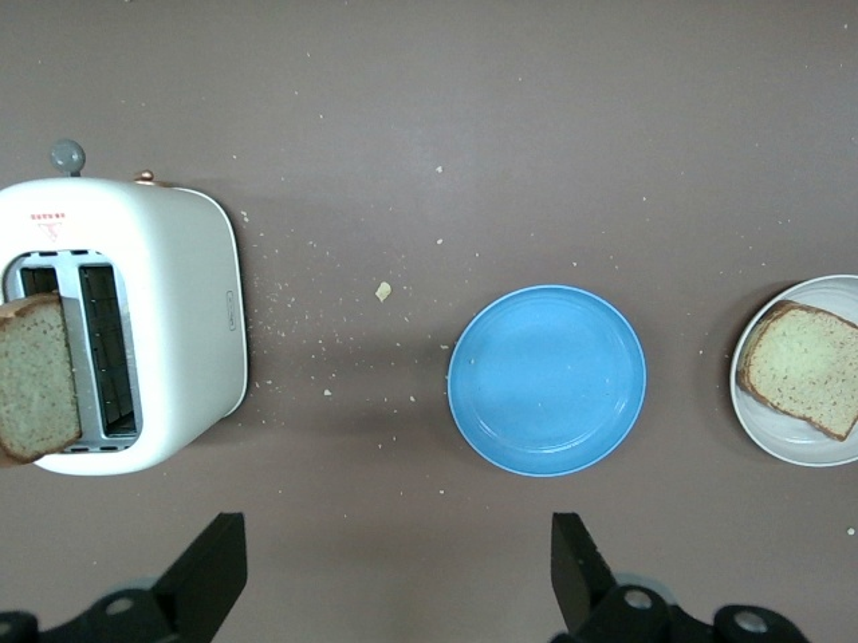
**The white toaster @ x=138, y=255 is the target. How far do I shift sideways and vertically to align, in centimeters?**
left by 19.8, then up by 9.5

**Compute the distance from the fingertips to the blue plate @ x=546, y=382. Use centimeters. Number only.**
39.4

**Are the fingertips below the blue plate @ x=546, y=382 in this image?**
yes

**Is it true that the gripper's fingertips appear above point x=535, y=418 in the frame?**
no

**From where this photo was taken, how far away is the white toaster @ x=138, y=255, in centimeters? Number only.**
36.3

